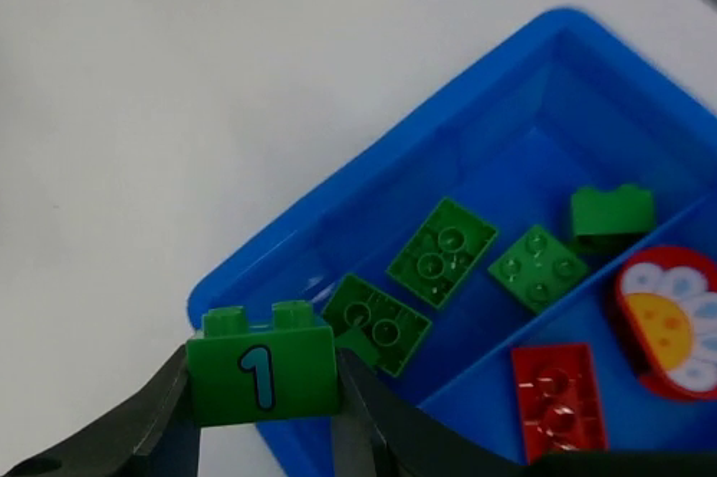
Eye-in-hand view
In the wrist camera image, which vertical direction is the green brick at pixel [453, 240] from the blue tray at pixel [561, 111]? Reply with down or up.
down
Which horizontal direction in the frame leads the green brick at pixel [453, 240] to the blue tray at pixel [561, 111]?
right
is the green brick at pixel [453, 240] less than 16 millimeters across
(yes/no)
no
